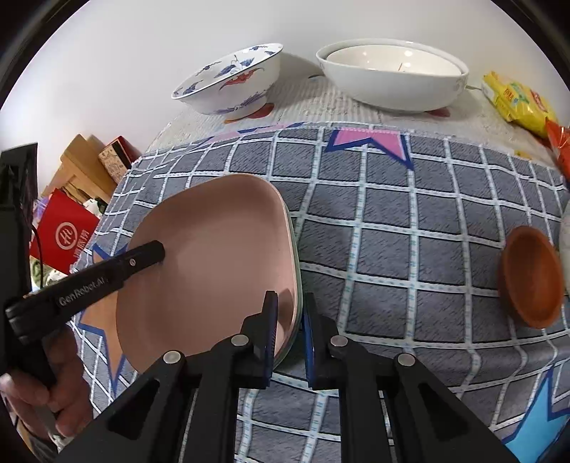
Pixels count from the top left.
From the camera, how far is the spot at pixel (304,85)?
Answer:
29.3 centimetres
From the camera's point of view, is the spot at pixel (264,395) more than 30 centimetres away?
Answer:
no
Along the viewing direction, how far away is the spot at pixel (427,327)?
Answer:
10.6 centimetres
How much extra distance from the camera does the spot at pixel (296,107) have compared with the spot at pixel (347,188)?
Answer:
8.5 centimetres
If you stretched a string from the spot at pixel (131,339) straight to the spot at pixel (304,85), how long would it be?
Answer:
40.1 centimetres
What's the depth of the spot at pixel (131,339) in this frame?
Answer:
12.4 centimetres
